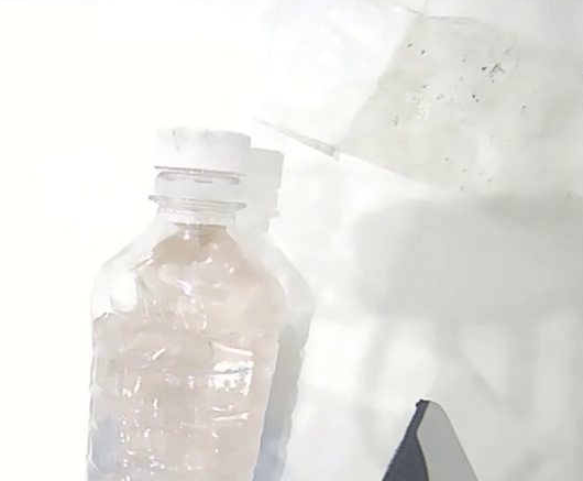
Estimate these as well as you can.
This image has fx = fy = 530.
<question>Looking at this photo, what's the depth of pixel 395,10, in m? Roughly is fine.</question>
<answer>0.19 m</answer>
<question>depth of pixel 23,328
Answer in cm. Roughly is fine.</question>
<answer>22 cm</answer>
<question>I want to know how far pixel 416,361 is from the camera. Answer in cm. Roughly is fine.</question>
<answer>20 cm</answer>
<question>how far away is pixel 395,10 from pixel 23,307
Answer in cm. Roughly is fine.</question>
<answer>18 cm</answer>
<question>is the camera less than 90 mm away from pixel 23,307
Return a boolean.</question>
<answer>False</answer>
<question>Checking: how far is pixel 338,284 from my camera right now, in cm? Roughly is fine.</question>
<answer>20 cm</answer>
